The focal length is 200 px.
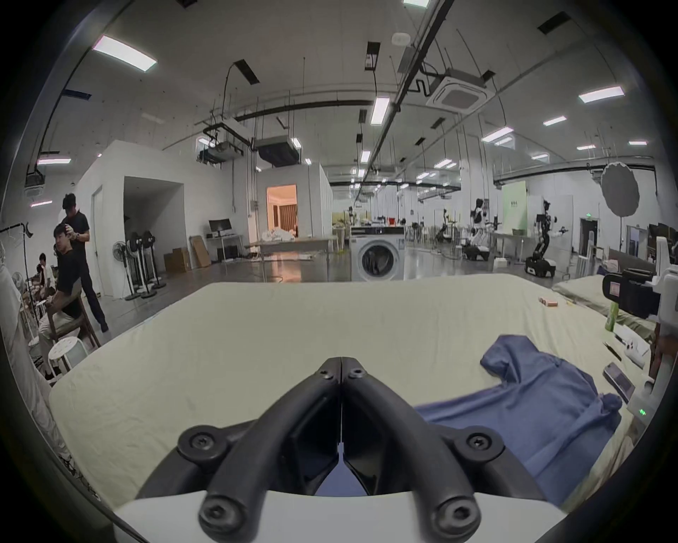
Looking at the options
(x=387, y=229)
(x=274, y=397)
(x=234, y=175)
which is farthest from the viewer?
(x=234, y=175)

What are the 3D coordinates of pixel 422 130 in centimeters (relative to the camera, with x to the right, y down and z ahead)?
(371.5, -635.7, 706.1)

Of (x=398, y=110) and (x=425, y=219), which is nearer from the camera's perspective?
(x=398, y=110)

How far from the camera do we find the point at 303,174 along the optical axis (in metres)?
6.502

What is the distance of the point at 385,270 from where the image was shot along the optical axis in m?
2.247

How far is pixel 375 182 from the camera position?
24.953ft

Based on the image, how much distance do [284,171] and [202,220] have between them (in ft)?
10.928

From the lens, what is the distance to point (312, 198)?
6.705 m

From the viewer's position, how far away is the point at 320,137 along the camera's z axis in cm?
772.8

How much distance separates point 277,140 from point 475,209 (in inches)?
227.69

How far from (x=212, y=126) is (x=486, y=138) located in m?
7.393

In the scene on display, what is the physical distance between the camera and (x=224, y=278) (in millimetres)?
3510

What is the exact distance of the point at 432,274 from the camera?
3.308 meters

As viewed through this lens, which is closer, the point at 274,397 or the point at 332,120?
the point at 274,397

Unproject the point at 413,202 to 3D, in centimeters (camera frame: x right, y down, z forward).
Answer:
(307.6, -287.1, 764.7)

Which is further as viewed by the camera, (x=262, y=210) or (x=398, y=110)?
(x=262, y=210)

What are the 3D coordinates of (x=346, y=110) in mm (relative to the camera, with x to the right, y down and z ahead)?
(247, -6002, 5897)

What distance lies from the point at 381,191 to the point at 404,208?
116.8cm

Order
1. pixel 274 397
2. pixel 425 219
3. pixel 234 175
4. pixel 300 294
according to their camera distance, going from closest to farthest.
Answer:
pixel 274 397
pixel 300 294
pixel 234 175
pixel 425 219

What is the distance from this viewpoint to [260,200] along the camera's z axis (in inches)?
264.51

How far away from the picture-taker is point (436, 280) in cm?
103.3

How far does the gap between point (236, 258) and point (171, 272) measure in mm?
2066

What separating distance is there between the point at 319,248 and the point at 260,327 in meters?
1.595
